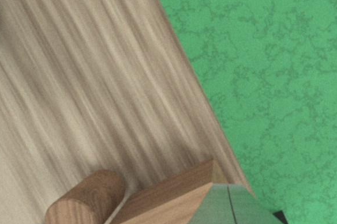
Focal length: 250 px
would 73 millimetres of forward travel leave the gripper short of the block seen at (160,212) no
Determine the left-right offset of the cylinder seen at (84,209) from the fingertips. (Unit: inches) Laterally, the cylinder seen at (84,209) lies away from the gripper tips by 4 inches left.
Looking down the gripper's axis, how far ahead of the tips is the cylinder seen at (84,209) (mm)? Counting only the direction the gripper points, the cylinder seen at (84,209) is ahead of the jaw tips by 42 millimetres.
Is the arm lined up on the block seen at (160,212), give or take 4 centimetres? no
